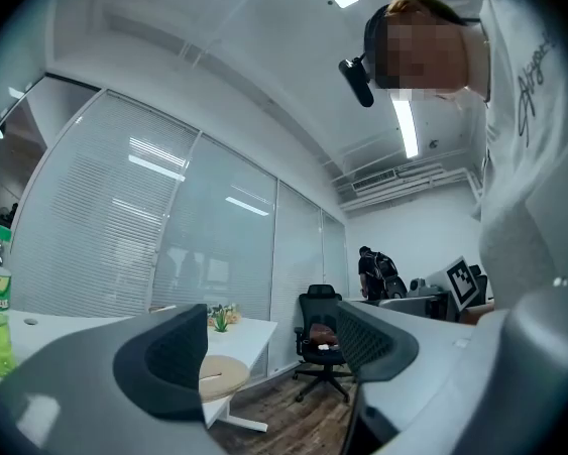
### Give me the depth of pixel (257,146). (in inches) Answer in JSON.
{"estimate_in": 71.1}

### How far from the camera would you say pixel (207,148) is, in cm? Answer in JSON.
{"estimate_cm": 128.1}

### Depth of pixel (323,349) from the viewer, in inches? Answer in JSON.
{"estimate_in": 43.1}

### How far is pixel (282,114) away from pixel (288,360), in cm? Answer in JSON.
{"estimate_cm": 346.9}

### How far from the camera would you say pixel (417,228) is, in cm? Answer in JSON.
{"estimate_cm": 259.0}

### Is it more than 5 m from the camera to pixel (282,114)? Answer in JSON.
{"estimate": false}

